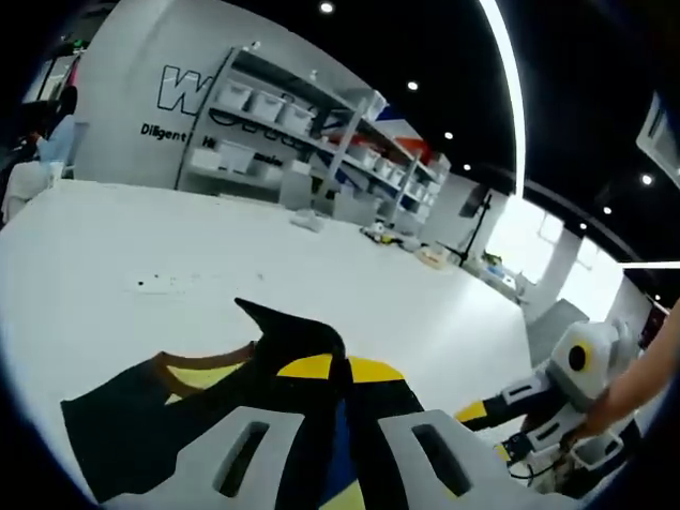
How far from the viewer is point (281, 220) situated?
852 millimetres

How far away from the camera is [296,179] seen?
2.122 m

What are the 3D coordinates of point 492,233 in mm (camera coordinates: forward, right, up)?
(4683, 3742, 539)

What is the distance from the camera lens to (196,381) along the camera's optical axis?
169 millimetres

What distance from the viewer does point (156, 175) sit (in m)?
1.643

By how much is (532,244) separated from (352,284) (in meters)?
5.625

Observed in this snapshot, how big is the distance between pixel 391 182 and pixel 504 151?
8.766ft

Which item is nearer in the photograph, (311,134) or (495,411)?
(495,411)

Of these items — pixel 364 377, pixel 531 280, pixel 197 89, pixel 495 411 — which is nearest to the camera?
pixel 364 377

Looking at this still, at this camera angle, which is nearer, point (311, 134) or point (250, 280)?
point (250, 280)

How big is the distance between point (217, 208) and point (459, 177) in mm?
5971

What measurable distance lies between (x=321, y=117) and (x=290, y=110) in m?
0.973

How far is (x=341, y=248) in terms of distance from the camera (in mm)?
828

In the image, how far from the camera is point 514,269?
4.178m

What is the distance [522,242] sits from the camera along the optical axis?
413.2 cm

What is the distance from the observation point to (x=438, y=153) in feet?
15.320

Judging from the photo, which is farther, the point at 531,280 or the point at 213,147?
the point at 531,280

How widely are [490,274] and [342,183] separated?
259.0cm

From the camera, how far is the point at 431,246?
5.302ft

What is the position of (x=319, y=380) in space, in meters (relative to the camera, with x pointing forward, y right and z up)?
(0.081, -0.008, -0.051)

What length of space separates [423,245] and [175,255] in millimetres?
1541

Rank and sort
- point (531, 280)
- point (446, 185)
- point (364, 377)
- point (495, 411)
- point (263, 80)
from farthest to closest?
1. point (446, 185)
2. point (531, 280)
3. point (263, 80)
4. point (495, 411)
5. point (364, 377)

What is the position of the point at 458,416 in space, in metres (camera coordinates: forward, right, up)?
(0.140, 0.102, -0.140)
